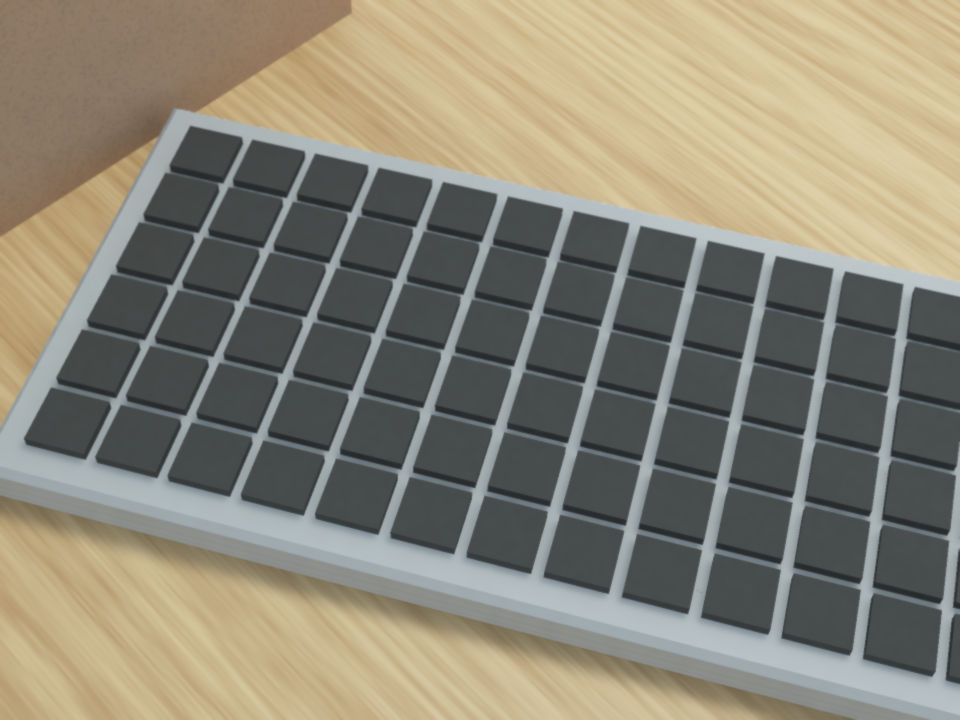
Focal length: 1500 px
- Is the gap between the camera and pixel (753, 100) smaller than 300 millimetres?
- no
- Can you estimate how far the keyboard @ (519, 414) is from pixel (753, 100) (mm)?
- roughly 151 millimetres
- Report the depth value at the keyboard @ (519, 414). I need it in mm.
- roughly 379 millimetres
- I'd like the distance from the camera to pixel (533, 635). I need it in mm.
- roughly 362 millimetres
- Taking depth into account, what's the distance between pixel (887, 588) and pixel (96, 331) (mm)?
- roughly 210 millimetres
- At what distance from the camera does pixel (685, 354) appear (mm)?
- roughly 390 millimetres
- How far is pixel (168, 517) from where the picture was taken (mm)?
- roughly 364 millimetres
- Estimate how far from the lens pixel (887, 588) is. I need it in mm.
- roughly 355 millimetres
